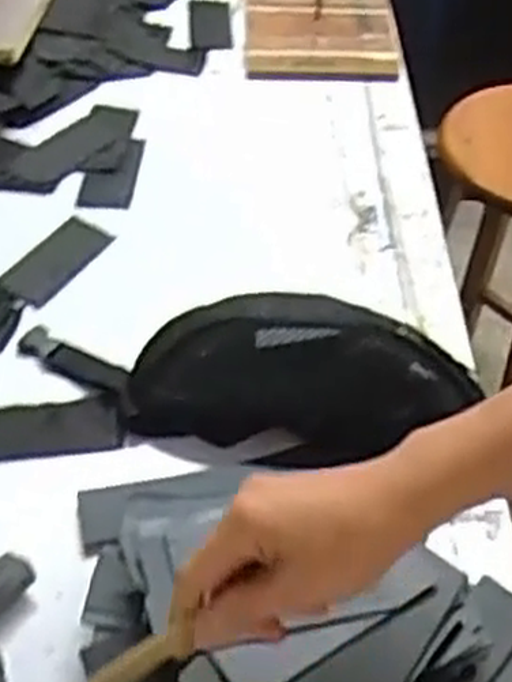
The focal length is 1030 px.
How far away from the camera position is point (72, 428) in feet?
2.794

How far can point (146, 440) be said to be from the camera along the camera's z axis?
2.750 ft

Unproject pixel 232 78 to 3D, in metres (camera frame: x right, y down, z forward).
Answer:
(-0.028, -0.313, 1.206)

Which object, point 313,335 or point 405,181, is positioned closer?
point 313,335

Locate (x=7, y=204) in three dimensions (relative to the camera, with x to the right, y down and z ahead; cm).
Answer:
(-25.4, -13.9, 104.5)

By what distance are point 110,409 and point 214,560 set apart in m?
0.356

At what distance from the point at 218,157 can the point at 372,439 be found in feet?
1.275

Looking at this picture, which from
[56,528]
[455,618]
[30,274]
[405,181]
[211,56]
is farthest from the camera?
[211,56]

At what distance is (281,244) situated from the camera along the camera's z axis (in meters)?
1.006

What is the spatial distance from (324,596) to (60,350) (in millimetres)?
451

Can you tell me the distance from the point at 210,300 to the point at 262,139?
269 mm

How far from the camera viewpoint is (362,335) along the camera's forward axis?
0.835 m

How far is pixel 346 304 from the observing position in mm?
926

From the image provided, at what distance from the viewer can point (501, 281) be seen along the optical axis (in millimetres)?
1801

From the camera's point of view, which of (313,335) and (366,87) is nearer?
(313,335)

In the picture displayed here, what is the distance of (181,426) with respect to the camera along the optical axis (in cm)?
84.4

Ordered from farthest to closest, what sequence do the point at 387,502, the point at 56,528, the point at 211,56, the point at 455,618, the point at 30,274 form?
the point at 211,56
the point at 30,274
the point at 56,528
the point at 455,618
the point at 387,502

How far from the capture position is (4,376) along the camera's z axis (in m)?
0.883

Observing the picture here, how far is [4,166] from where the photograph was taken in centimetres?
106.1

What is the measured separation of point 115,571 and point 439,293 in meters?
0.426

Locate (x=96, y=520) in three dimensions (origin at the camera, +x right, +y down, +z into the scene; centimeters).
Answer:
(-12.2, 13.5, 80.0)

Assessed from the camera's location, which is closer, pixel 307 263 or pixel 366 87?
pixel 307 263

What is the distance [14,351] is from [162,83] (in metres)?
0.440
